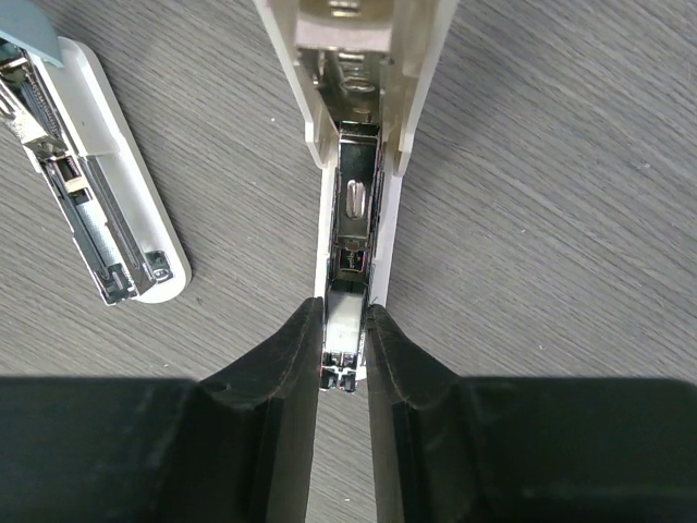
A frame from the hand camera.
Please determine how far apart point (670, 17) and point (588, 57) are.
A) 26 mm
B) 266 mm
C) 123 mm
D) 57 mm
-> A
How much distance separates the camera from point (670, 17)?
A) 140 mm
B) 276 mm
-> A
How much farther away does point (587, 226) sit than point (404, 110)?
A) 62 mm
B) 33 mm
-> A
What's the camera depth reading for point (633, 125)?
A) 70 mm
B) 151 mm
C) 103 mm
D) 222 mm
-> B
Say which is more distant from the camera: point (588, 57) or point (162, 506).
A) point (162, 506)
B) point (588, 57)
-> B
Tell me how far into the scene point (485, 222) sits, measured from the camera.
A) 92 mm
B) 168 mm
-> B
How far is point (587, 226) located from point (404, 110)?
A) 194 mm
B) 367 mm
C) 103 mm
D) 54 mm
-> C
